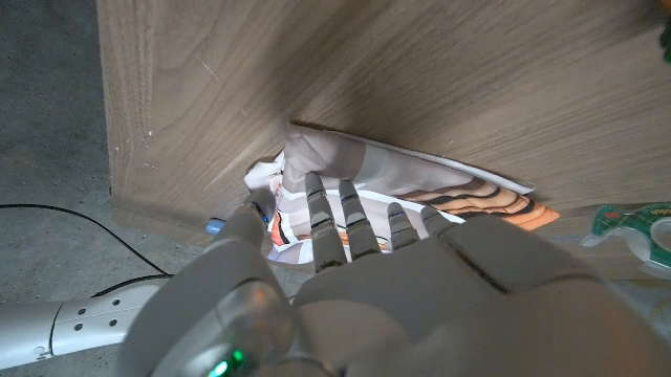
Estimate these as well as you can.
<question>How far does the camera sit from point (375, 57)? [centimeters]</question>
<answer>Approx. 12.9 cm</answer>
<question>Can you tell how far point (572, 190) is from the camera? [centimeters]</question>
<answer>Approx. 20.9 cm</answer>
<question>Which of point (268, 74) and the fabric at (398, 178) is at the front, depth-wise?</question>
<answer>Point (268, 74)</answer>
<question>Give the 3D distance separating point (116, 52) and the fabric at (398, 178). [centimeters]</question>
<answer>Approx. 21.7 cm</answer>
<question>Estimate how far point (606, 67) lies from point (572, 190) in the physical scene. [centimeters]</question>
<answer>Approx. 13.3 cm</answer>
<question>I'd like the distance from the camera to point (500, 58). [centimeters]</question>
<answer>Approx. 12.0 cm</answer>
